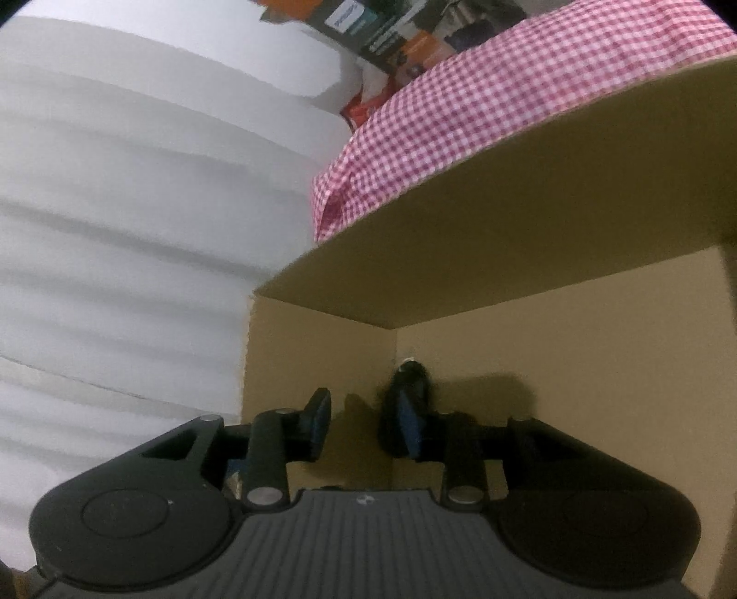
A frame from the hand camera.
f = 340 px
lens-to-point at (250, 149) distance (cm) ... 108.7
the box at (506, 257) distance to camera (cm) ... 14.0
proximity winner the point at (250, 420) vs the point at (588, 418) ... point at (588, 418)
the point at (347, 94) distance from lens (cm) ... 117.2
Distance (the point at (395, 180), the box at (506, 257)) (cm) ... 17.3
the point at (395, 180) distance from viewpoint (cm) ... 28.3
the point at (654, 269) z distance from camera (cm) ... 12.5
